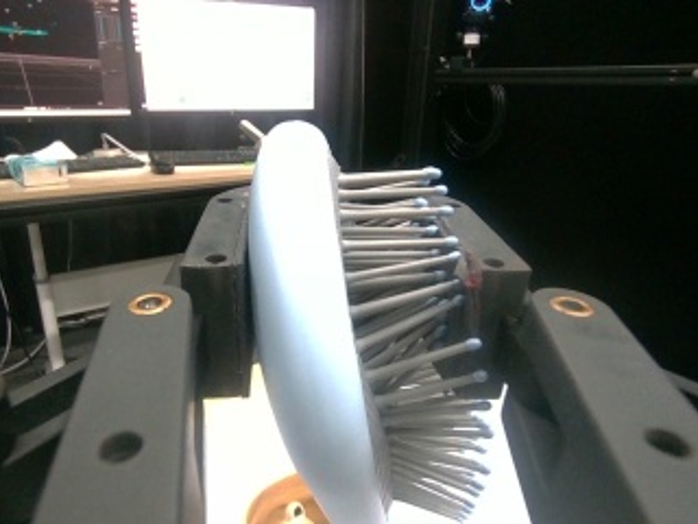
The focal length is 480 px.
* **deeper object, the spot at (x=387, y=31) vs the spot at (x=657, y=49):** The spot at (x=387, y=31)
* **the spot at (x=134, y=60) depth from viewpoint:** 139.9 centimetres
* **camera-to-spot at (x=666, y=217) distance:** 112.3 centimetres
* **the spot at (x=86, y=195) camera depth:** 99.0 centimetres
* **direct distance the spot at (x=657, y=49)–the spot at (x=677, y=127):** 17.9 centimetres
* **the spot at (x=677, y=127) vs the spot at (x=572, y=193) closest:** The spot at (x=677, y=127)
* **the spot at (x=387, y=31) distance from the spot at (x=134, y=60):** 78.0 centimetres
